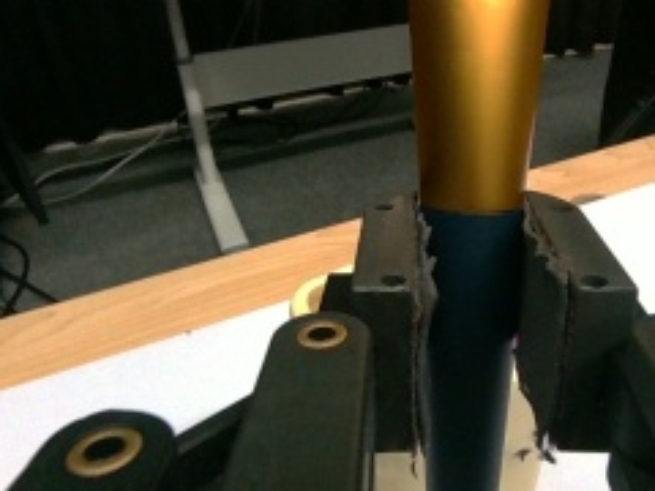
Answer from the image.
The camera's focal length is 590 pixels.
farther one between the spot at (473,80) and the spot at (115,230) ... spot at (115,230)
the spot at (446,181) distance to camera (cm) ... 9.2
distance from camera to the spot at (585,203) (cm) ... 49.2
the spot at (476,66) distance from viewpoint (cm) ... 8.3
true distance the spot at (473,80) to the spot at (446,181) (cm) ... 1.6
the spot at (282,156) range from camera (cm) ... 193.6
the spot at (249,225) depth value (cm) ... 163.3
